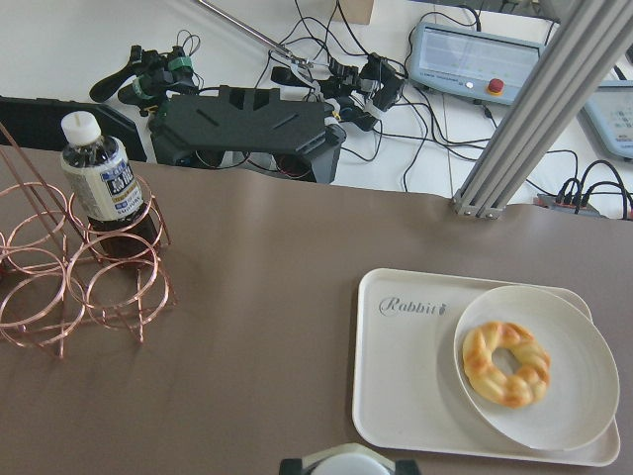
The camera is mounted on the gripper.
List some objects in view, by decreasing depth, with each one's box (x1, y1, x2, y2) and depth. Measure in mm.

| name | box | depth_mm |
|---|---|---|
| copper wire rack | [0, 122, 177, 358] | 568 |
| white plate | [454, 286, 619, 450] | 543 |
| white rectangular tray | [352, 269, 620, 466] | 535 |
| ring-shaped bread | [462, 321, 551, 409] | 525 |
| dark bottle | [61, 111, 157, 258] | 430 |

